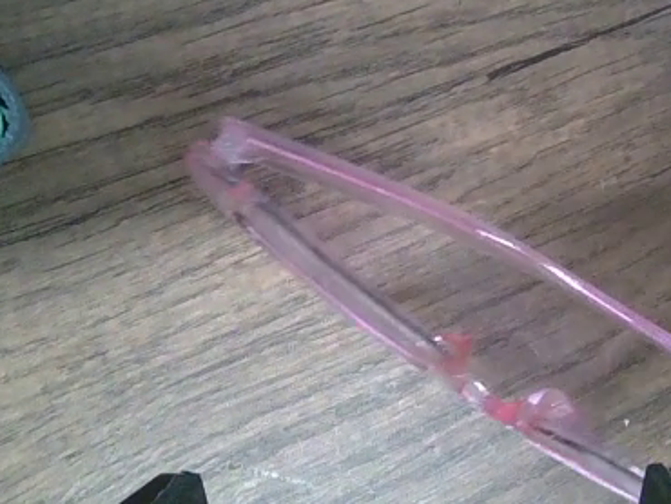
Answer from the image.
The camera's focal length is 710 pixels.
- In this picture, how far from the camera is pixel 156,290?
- 6 inches
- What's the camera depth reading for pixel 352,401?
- 7 inches
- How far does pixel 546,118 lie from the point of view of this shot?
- 7 inches
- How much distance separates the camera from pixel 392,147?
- 7 inches
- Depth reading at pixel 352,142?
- 6 inches
